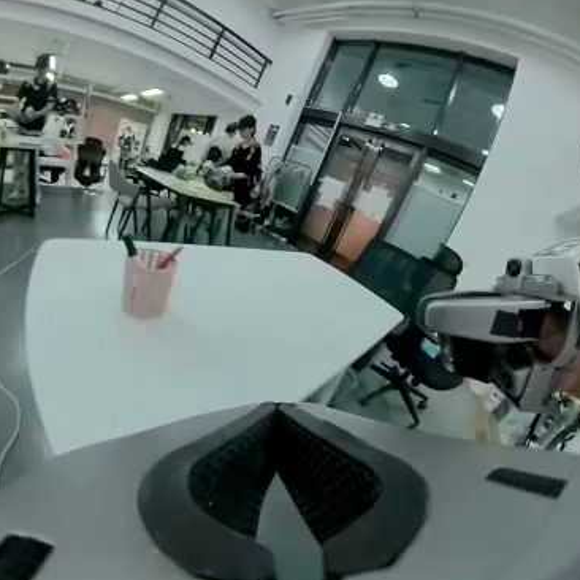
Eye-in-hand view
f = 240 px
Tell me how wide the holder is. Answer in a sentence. I'd say 0.080 metres.
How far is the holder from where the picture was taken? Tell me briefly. Estimated at 0.368 metres.
